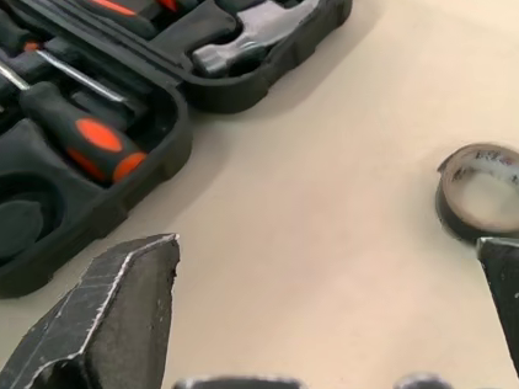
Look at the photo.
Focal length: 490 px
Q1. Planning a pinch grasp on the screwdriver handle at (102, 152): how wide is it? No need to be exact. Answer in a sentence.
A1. The breadth of the screwdriver handle at (102, 152) is about 2cm.

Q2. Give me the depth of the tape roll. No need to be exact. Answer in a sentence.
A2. Judging by eye, the tape roll is 24cm from the camera.

